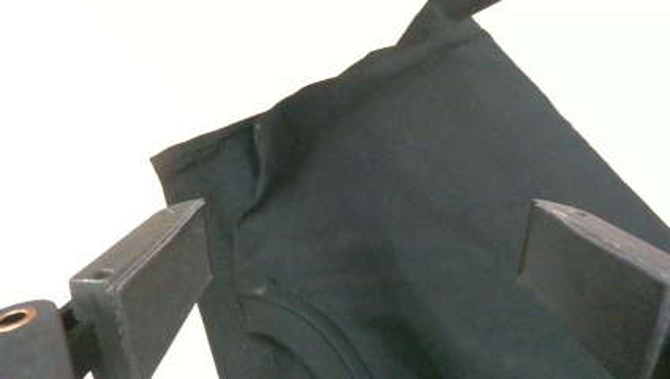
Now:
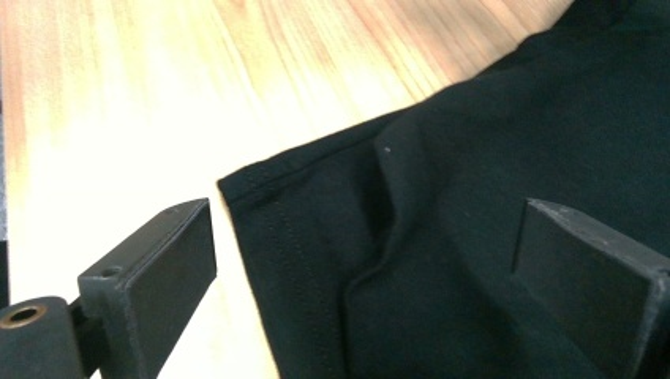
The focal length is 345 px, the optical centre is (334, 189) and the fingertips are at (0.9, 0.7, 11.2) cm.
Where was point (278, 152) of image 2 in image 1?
[195, 136]
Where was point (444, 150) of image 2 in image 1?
[305, 128]
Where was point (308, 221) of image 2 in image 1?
[215, 182]
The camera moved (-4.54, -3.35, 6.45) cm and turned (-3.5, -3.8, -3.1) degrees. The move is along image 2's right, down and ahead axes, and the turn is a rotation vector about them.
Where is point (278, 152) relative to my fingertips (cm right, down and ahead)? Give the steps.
Match in image 1: (195, 136)
Lens distortion: small
Without the rotation = (195, 136) rotated by (3.5, 3.8, 3.1) degrees = (223, 109)
Disparity in x = 223 - 278 = -55 px
Pixels from centre = 223 - 334 = -111 px
Depth = (focal length * move right - pixels from centre * move ahead) / disparity = (345 * (-4.54) - (-111) * 6.45) / (-55) = (-1566.3 - (-715.95)) / (-55) = -850.35 / (-55) = 15.5 cm
Right of the camera = (x - centre x) * depth / focal length = (278 - 334) * 15.5 / 345 = -2.5 cm
Down from the camera = (y - centre y) * depth / focal length = (152 - 189) * 15.5 / 345 = -1.7 cm
Offset = (right, down, depth) - fingertips = (-2.5, -1.7, 15.5) - (0.9, 0.7, 11.2) = (-3.4, -2.4, 4.3) cm
Between the fingers? no
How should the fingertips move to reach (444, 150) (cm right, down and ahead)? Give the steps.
Match in image 1: (305, 128)
Lens distortion: small
Without the rotation = (305, 128) rotated by (3.5, 3.8, 3.1) degrees = (332, 105)
Disparity in x = 332 - 444 = -112 px
Pixels from centre = 332 - 334 = -2 px
Depth = (focal length * move right - pixels from centre * move ahead) / disparity = (345 * (-4.54) - (-2) * 6.45) / (-112) = (-1566.3 - (-12.9)) / (-112) = -1553.4 / (-112) = 13.9 cm
Right of the camera = (x - centre x) * depth / focal length = (444 - 334) * 13.9 / 345 = 4.4 cm
Down from the camera = (y - centre y) * depth / focal length = (150 - 189) * 13.9 / 345 = -1.6 cm
Offset = (right, down, depth) - fingertips = (4.4, -1.6, 13.9) - (0.9, 0.7, 11.2) = (3.5, -2.3, 2.7) cm
Between the fingers? no
